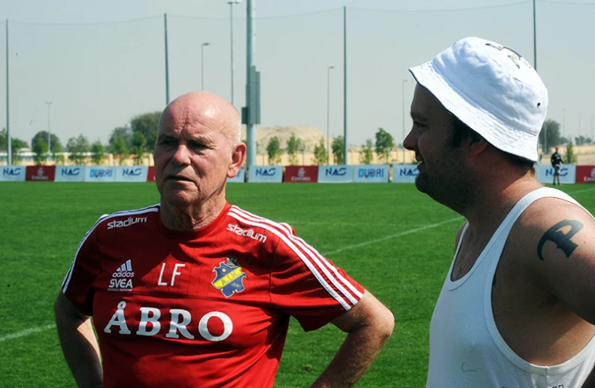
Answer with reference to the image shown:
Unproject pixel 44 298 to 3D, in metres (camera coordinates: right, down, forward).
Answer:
(-3.00, 1.24, 9.48)

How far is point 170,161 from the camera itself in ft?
10.3

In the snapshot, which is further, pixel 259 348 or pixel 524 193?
pixel 259 348

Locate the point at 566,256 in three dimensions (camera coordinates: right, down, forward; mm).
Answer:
(646, 149, 1921)

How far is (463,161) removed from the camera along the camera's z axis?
2.35 meters

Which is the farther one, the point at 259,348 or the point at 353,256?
the point at 353,256

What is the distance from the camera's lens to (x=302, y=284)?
3.12 metres

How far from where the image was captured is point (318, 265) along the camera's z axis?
3131 millimetres

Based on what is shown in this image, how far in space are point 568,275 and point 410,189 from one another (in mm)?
32013

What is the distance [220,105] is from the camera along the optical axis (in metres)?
3.24

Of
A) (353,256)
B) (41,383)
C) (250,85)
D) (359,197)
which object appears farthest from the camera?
(250,85)

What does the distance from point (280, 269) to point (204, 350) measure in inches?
16.5

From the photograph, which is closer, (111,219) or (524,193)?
(524,193)

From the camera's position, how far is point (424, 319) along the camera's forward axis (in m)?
8.27

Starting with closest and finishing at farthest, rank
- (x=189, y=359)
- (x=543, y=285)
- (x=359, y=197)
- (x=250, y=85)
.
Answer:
(x=543, y=285)
(x=189, y=359)
(x=359, y=197)
(x=250, y=85)

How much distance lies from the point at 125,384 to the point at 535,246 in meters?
1.71

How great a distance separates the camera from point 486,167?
2330 millimetres

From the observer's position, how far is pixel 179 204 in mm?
3107

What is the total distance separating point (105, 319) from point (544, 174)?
38.8m

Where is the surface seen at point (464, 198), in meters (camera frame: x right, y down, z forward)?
(0.50, 0.01, 2.39)

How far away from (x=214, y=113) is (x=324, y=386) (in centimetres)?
116

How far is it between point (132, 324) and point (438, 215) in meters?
18.0

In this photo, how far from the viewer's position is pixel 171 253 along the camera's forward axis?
3137 millimetres
